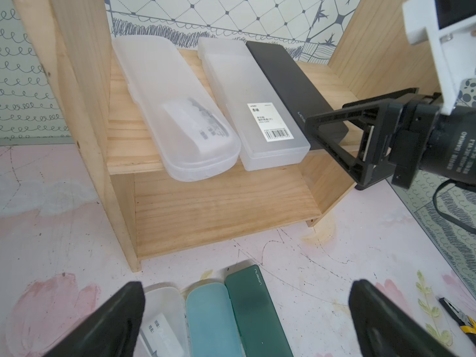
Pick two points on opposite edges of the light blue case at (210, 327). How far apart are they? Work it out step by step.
Actual span ≈ 7.7 cm
Endpoints: (189, 330), (236, 325)
Span in the image = √((236 − 189)² + (330 − 325)²) = 47 px
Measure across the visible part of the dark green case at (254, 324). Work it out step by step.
Actual span ≈ 7.1 cm
Endpoints: (238, 331), (277, 316)
Span in the image = √((277 − 238)² + (331 − 316)²) = 42 px
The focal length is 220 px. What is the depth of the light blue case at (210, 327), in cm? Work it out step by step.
Depth = focal length × actual span ÷ span in the image = 220 × 7.7 ÷ 47 = 36.0 cm
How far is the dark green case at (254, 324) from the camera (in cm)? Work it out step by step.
Depth = focal length × actual span ÷ span in the image = 220 × 7.1 ÷ 42 = 37.2 cm
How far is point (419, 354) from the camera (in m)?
0.06
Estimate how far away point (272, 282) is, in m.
0.44
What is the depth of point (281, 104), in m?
0.26
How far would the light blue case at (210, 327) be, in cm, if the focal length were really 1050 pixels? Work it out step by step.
Depth = focal length × actual span ÷ span in the image = 1050 × 7.7 ÷ 47 = 172.0 cm
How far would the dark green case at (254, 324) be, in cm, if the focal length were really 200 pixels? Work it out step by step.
Depth = focal length × actual span ÷ span in the image = 200 × 7.1 ÷ 42 = 33.8 cm
